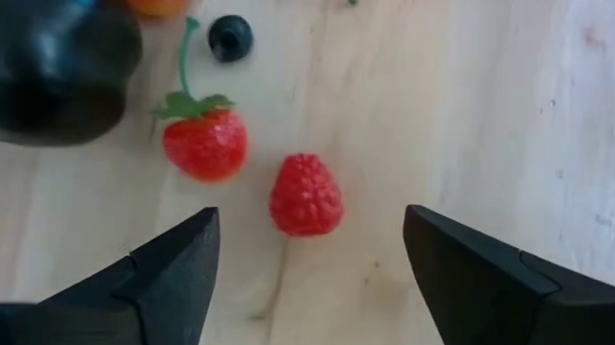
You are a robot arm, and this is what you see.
If you pull the big dark fruit seen at [26, 45] toward the centre of the photo, on which side of it are you, right or left?
right

In a frame centered on the big dark fruit seen at [26, 45] with image x pointing right, is the x coordinate of the strawberry seen at [205, 141] positive or negative?
positive

If you subtract the horizontal image position of the raspberry from that of the strawberry seen at [205, 141], measured from the left edge, is the result positive?
no

Going from the top of the image toward the bottom, which do you get to later: the big dark fruit seen at [26, 45] or the strawberry seen at [205, 141]?
the strawberry

Suppose the wrist-camera picture is spun 180 degrees. Of the raspberry or the strawberry seen at [205, 141], which ends up closer to the image's bottom?
the strawberry

